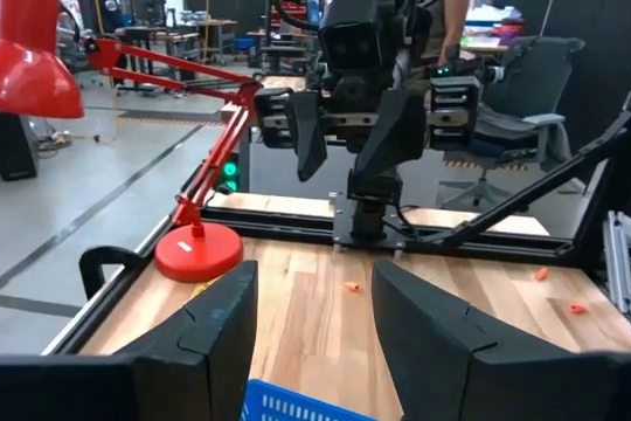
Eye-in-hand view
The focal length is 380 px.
**Question:** For the red lamp at (12,77), what's the left/right correction for the gripper? Tell me briefly.
**Answer:** About 279 millimetres to the left, I think.

**Question:** How should the TCP move vertically in its camera image, up or down, to point straight at the red lamp at (12,77)? Tell me briefly.
**Answer:** Up, in its own frame.

**Question:** How far ahead of your fingertips is the red lamp at (12,77), counting only the way the gripper faces? Tell me briefly.
**Answer:** 296 millimetres in the pointing direction.

